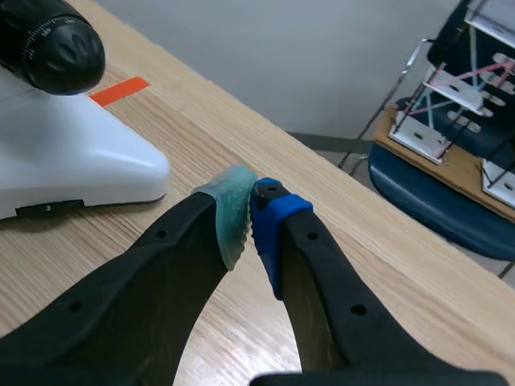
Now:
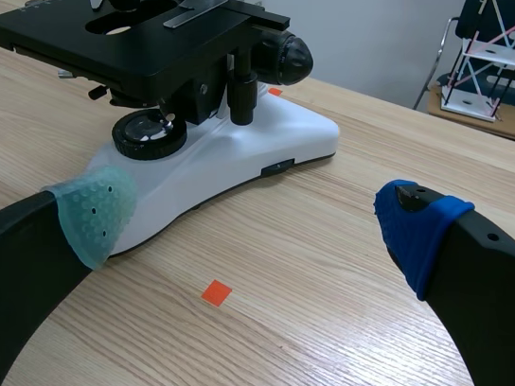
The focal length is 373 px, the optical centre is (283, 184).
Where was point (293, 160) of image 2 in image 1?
[79, 201]
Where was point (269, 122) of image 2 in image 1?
[42, 141]
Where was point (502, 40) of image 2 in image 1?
[469, 78]
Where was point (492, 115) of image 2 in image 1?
[439, 158]
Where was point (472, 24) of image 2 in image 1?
[445, 51]
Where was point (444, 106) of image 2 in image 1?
[392, 134]
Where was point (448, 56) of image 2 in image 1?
[413, 79]
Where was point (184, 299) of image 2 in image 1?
out of view
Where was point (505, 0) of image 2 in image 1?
[483, 35]
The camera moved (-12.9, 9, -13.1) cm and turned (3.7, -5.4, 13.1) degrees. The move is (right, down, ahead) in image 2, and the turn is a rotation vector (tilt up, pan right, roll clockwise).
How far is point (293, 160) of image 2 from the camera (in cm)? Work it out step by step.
Match in image 1: (79, 201)
Lens distortion: small
Without the rotation = (79, 201) rotated by (-3.7, 5.4, -13.1) degrees = (132, 264)
Parallax in x = 132 − 293 = -161 px
Pixels from centre = 132 − 283 = -151 px
Depth = (focal length × move right − pixels from centre × move ahead) / parallax = (373 × (-12.9) − (-151) × (-13.1)) / (-161) = (-4811.7 − 1978.1) / (-161) = -6789.8 / (-161) = 42.2 cm
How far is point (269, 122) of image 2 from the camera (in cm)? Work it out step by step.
Match in image 1: (42, 141)
Lens distortion: small
Without the rotation = (42, 141) rotated by (-3.7, 5.4, -13.1) degrees = (88, 215)
Parallax in x = 88 − 269 = -181 px
Pixels from centre = 88 − 283 = -195 px
Depth = (focal length × move right − pixels from centre × move ahead) / parallax = (373 × (-12.9) − (-195) × (-13.1)) / (-181) = (-4811.7 − 2554.5) / (-181) = -7366.2 / (-181) = 40.7 cm
